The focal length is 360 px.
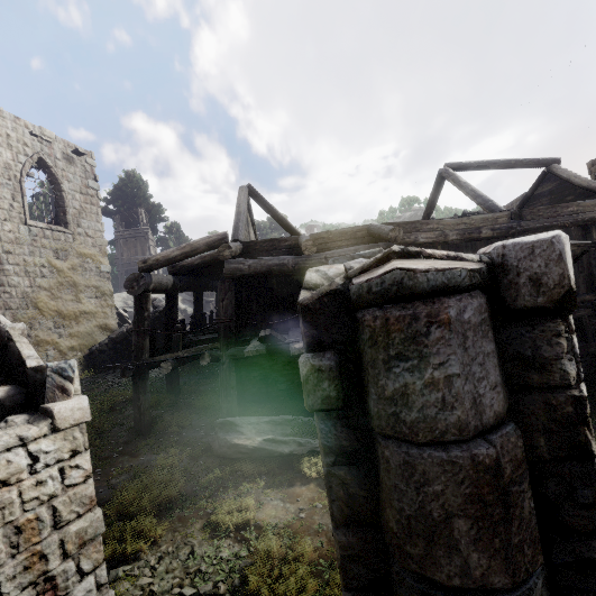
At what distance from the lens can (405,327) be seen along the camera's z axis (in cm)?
156

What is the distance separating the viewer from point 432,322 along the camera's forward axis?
153cm

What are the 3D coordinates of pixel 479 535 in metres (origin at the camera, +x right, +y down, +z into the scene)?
(0.74, 0.97, 1.44)

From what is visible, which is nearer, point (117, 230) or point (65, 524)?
point (65, 524)

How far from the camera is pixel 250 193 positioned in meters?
16.4

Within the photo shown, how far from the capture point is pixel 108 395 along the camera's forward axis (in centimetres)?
1205

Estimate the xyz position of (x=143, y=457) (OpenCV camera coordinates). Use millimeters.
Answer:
(-3574, 3697, 8370)

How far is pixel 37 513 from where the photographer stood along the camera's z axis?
3.69m

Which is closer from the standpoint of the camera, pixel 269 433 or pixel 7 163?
pixel 269 433

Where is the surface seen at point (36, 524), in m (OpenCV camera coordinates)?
(-2.63, 2.29, 3.66)

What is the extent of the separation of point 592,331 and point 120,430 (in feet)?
48.6

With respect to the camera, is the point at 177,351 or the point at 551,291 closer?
the point at 551,291

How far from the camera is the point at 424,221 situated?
11.7m

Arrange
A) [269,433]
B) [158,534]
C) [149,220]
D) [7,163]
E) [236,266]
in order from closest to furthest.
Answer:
[158,534]
[269,433]
[236,266]
[7,163]
[149,220]

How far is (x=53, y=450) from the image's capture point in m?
3.93

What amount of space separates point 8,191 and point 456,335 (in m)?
17.4

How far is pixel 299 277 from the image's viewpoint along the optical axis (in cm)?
1162

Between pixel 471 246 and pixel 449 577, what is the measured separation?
38.7 ft

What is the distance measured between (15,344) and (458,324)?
200 inches

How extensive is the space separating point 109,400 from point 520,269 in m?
12.6

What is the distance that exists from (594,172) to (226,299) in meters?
24.2

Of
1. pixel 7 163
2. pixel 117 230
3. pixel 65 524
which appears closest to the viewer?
pixel 65 524

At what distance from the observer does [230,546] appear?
5621mm
